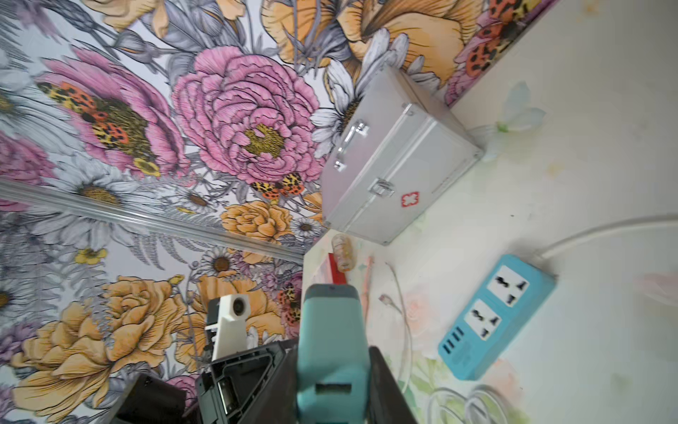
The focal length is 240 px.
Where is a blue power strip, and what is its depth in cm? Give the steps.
Location: (516, 287)
Edges: (453, 374), (532, 266)
Size in pixels = √((532 − 453)² + (374 − 266)²) = 134 px
Real size ≈ 16.2 cm
Distance from the camera = focal length × real size / size in pixels = 240 × 16.2 / 134 = 29.0 cm
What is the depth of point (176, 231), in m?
0.84
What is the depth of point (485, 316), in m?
0.30
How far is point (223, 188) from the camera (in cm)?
71.5
